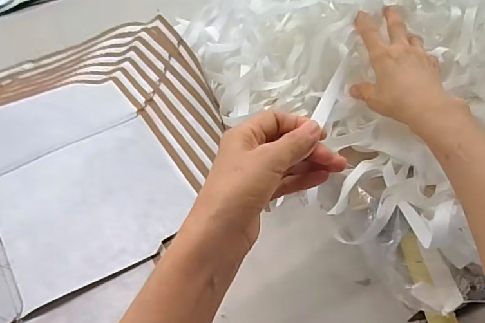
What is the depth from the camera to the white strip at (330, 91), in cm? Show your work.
Edge pixels: (350, 53), (316, 122)
True size parallel to the image plane ≈ 7.1 cm
Apparent size = √((350 − 316)² + (122 − 53)²) = 77 px
Focal length ≈ 410 px
Depth = focal length × true size / apparent size = 410 × 7.1 / 77 = 37.8 cm
